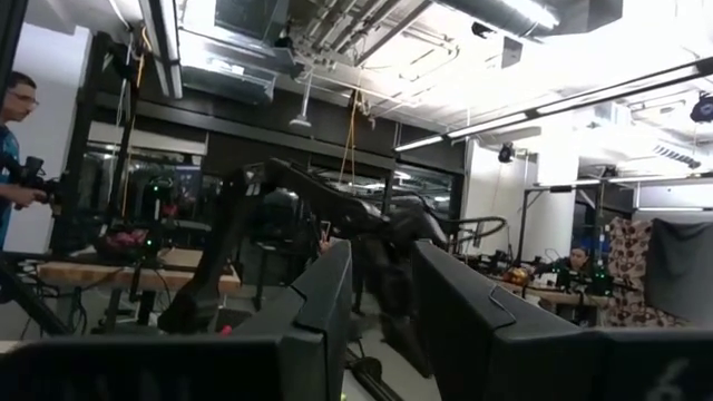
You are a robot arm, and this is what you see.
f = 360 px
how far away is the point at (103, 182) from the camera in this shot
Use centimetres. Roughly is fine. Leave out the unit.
371
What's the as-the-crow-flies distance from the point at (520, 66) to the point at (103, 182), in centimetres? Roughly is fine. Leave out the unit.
409
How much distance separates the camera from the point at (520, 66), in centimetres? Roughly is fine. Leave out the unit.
281
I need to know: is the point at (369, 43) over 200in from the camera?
no
